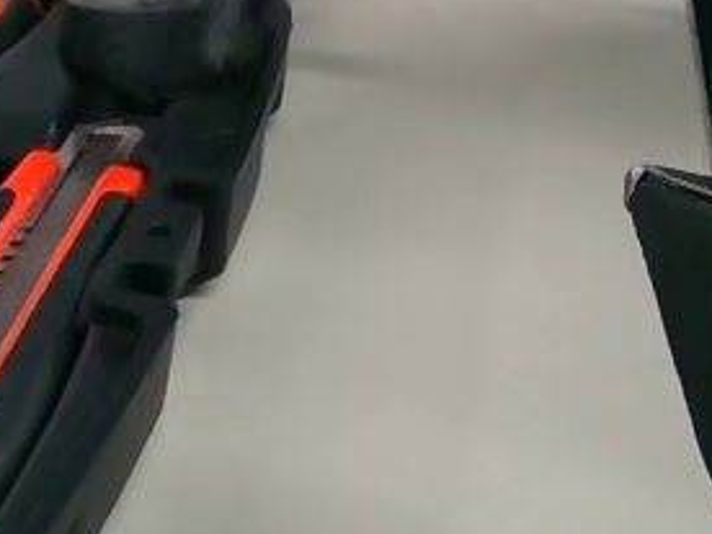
### Would pixel (x=313, y=140) be more than 20 cm from the camera in this shot?
Yes.

### How far into the scene is pixel (x=11, y=78), counting from the camera?
24.0 cm.

### What depth would a depth sensor at the camera report for pixel (x=166, y=174)?
21.2 cm.

### Tell me the distance between the camera and pixel (x=661, y=119).
27.7 cm.

### Is pixel (x=550, y=83) farther from the camera than pixel (x=223, y=50)?
Yes.

### Work out how far pixel (x=11, y=145) is from the camera's viewpoint.
22.4 cm.

